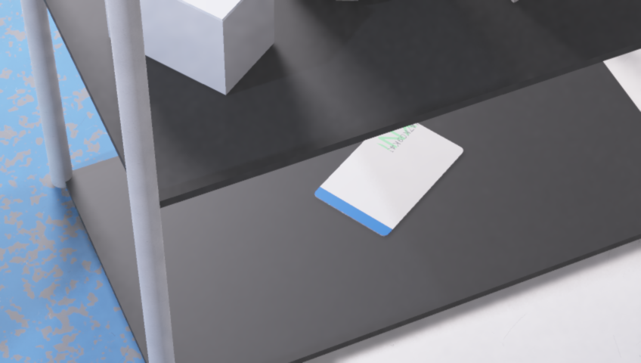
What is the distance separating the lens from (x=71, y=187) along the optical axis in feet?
3.40

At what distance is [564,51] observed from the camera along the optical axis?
86.6 centimetres

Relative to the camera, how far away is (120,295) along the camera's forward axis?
0.98 meters

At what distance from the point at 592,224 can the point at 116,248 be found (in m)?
0.28

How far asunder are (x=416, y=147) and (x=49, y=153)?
226mm

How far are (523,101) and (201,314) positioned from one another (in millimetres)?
259

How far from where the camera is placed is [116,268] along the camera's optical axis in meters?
1.00

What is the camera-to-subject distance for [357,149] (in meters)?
1.06

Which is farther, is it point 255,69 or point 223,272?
point 223,272

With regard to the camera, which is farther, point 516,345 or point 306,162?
point 306,162

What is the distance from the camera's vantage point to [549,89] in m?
1.09

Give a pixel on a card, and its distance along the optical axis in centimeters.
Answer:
(388, 176), 104.3 centimeters

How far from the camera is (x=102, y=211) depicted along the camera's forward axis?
40.30 inches

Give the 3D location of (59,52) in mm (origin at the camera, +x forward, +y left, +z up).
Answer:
(1113, 171, 84)

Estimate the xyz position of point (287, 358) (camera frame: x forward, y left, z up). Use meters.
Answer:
(0.959, 0.019, -0.100)

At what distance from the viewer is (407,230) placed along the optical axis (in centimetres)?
101.8

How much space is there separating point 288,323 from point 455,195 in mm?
138

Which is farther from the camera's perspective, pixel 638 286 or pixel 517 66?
pixel 638 286
